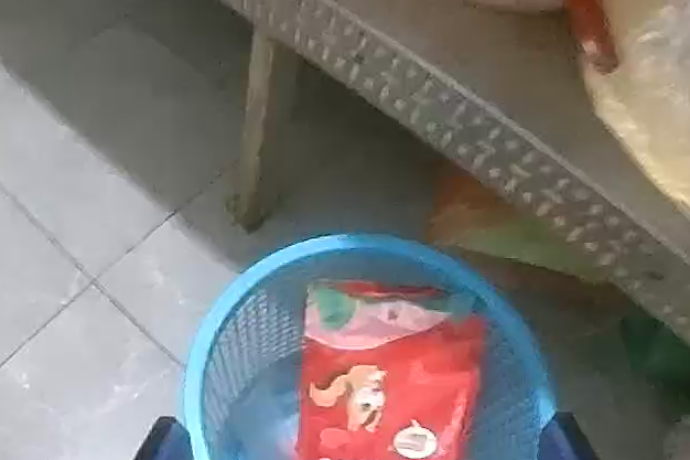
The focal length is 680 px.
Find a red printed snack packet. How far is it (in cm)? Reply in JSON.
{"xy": [391, 357], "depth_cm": 52.6}
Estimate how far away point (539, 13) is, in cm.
43.4
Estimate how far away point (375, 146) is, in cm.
82.9
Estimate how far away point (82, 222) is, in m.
0.70
